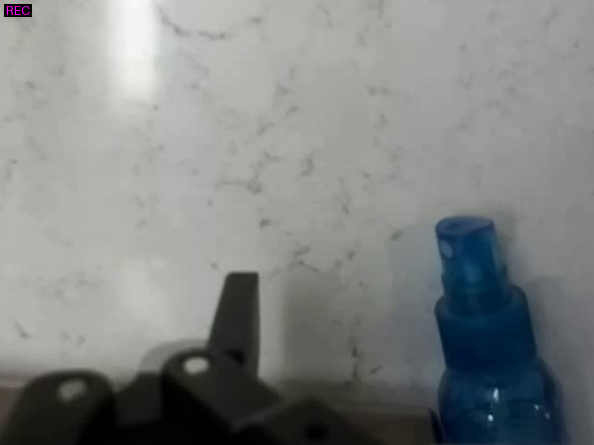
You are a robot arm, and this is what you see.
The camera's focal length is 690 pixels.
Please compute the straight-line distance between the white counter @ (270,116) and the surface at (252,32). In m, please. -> About 0.021 m.
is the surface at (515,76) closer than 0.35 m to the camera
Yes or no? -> yes
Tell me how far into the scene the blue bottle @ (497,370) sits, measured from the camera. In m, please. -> 0.172 m.
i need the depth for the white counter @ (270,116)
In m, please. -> About 0.175 m.
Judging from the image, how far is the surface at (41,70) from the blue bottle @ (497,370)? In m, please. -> My estimate is 0.137 m.
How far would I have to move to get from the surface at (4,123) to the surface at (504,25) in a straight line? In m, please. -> Roughly 0.128 m.
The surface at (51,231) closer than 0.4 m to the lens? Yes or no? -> yes
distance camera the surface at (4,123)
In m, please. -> Around 0.181 m.
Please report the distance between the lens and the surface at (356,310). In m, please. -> The depth is 0.192 m.
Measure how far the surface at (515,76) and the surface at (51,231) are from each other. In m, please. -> It comes to 0.128 m.
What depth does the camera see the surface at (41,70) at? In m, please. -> Its depth is about 0.176 m.
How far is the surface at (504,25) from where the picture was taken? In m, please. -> Its depth is about 0.165 m.
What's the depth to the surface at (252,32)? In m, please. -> 0.169 m.
